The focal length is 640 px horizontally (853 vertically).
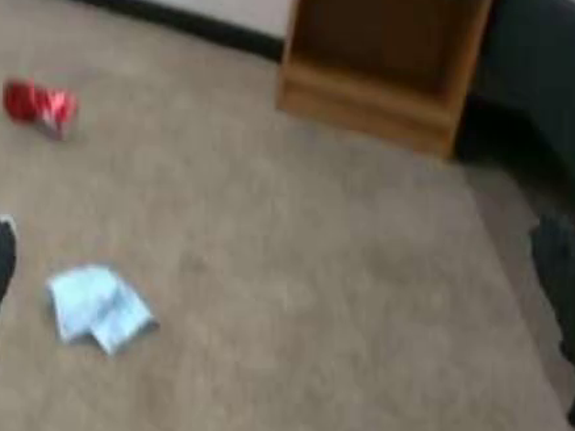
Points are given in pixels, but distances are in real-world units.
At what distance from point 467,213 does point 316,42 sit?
22.74 inches

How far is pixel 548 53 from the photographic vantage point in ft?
3.61

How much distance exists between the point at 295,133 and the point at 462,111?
44.1 cm

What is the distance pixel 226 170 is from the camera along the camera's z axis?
3.700 ft

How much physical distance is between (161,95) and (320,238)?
0.48 metres

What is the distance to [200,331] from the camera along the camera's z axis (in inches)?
30.21

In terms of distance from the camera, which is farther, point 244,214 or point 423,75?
point 423,75

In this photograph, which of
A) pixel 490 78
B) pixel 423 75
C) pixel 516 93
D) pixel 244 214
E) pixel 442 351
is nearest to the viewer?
pixel 442 351

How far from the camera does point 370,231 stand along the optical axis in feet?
3.54

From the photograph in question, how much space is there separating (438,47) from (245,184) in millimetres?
742

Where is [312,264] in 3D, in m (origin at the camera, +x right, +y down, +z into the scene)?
(0.036, 0.055, 0.955)

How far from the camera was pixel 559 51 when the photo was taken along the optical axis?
105.8 cm

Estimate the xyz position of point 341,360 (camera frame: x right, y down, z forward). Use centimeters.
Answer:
(6.6, 13.6, 79.7)

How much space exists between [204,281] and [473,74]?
783 mm

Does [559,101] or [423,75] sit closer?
[559,101]

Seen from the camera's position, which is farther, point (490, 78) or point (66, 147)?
point (490, 78)

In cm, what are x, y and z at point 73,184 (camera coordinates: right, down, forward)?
(-32.9, -3.6, 95.3)

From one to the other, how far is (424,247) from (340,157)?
27.1 cm

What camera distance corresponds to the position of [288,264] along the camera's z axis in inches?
36.88

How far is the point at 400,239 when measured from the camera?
3.582 ft

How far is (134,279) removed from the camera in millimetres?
811

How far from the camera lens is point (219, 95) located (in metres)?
1.40

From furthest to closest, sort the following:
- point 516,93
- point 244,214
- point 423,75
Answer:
point 423,75, point 516,93, point 244,214
